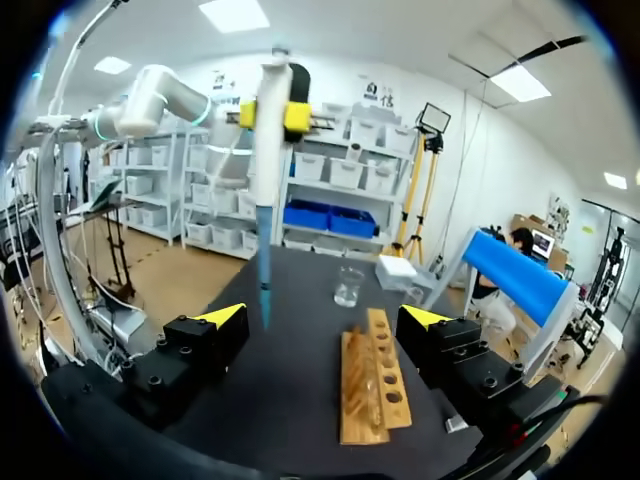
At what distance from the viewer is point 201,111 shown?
48.7 centimetres

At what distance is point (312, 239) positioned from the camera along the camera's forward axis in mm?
2220

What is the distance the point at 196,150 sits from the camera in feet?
5.980

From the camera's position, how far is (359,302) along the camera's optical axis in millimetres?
541

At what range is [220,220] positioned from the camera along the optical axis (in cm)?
230.6

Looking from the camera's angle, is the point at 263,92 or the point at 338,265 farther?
the point at 338,265

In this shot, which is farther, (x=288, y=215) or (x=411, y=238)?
(x=411, y=238)

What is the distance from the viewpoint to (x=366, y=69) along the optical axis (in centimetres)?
194.6

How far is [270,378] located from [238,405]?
76mm

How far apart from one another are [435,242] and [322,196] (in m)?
1.564

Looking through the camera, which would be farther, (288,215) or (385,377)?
(288,215)

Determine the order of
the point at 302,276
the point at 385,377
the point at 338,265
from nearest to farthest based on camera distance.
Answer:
the point at 385,377, the point at 302,276, the point at 338,265

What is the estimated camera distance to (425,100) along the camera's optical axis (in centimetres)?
200.7

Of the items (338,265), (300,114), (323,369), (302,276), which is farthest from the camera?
(338,265)

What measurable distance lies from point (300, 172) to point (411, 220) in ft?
4.670

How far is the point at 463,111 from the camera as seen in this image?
1.985 metres

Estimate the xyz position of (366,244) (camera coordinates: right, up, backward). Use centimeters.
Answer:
(47.5, -12.3, -234.7)

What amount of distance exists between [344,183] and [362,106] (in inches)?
42.89

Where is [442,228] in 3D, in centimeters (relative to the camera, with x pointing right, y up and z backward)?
(152.2, 6.5, -242.0)

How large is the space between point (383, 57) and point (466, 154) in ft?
5.280

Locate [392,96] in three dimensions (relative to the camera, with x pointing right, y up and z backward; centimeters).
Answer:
(81.0, 162.8, -203.2)

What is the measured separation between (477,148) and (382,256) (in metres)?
2.629

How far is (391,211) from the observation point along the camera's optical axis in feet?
7.703
